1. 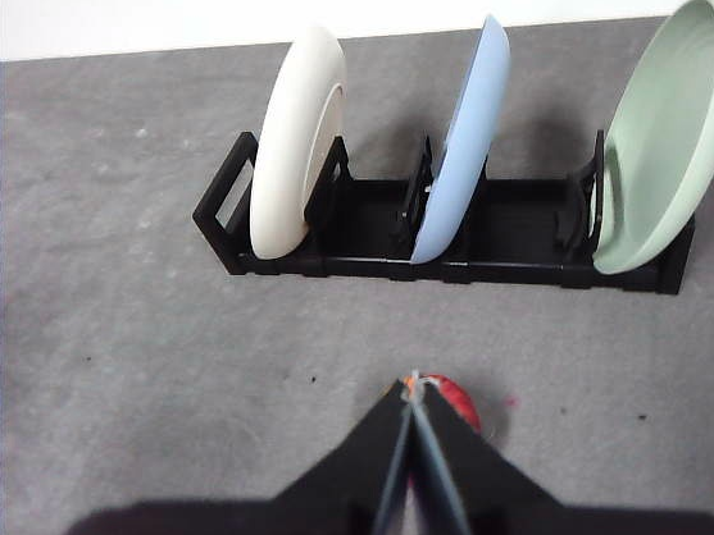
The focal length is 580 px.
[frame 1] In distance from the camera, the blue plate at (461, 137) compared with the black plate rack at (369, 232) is closer.
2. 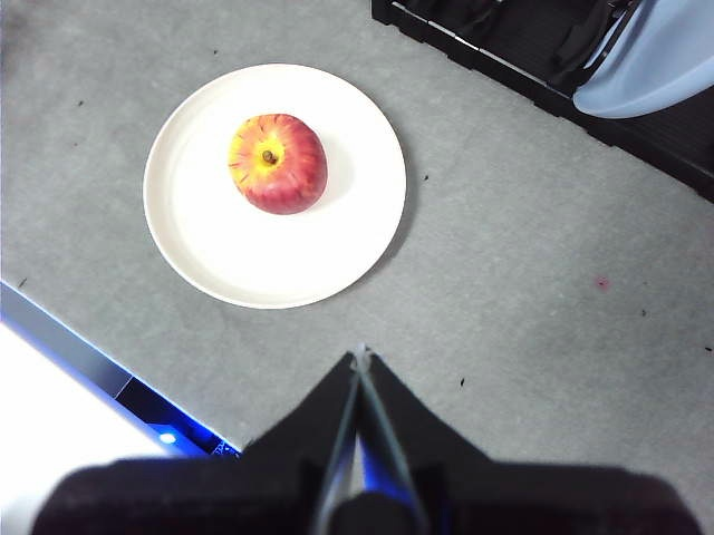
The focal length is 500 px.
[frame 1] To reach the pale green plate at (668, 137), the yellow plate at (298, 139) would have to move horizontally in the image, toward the right.
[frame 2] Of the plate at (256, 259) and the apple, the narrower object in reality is the apple.
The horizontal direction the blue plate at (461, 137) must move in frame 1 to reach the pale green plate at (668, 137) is right.
